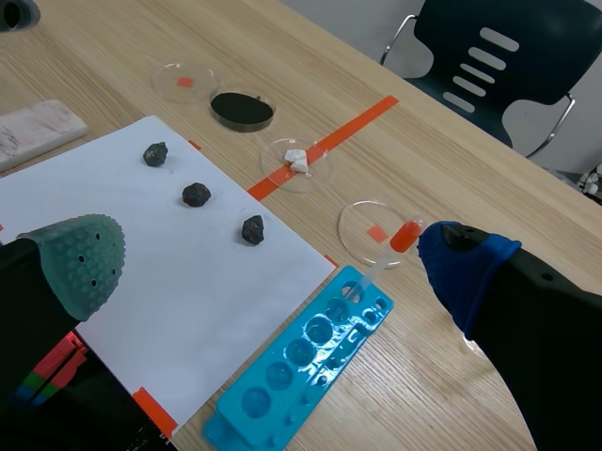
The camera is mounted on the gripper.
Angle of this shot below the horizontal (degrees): 53
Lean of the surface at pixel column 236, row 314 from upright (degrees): 90
